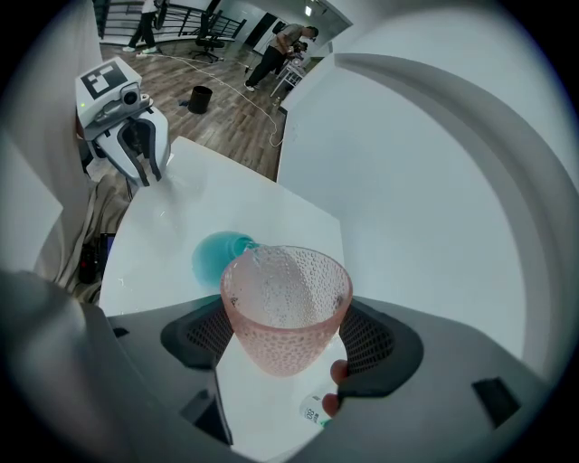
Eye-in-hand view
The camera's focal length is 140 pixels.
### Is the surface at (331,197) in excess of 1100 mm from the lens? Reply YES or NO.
NO.

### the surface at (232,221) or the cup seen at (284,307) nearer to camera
The cup seen at (284,307).

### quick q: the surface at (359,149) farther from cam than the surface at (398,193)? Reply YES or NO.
YES.

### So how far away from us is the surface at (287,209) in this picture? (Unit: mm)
373 mm.

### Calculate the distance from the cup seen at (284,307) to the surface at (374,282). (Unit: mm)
464 mm.

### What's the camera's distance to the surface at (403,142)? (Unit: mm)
451 mm.

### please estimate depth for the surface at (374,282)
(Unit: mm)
427 mm.

